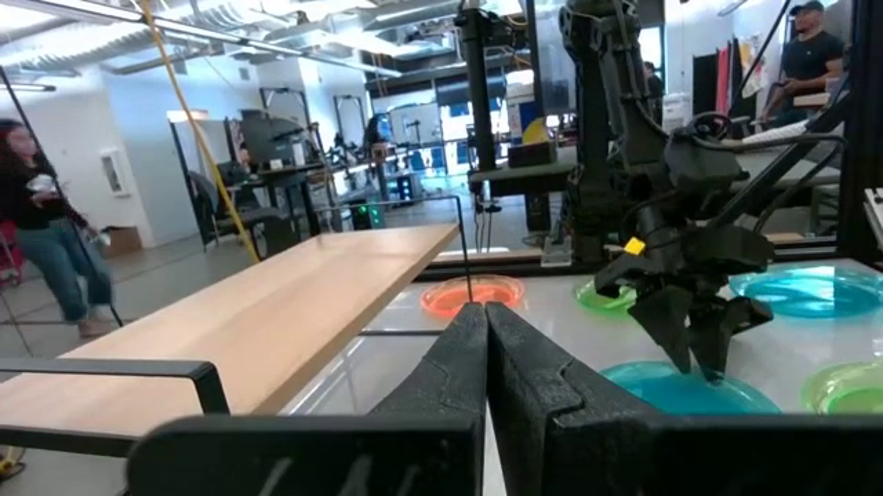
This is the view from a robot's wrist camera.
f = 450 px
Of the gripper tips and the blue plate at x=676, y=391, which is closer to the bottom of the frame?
the blue plate at x=676, y=391
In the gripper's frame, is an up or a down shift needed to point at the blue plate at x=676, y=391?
down
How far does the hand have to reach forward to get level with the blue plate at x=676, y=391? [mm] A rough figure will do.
231 mm
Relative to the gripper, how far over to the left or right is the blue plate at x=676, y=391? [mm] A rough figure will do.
right by 194 mm
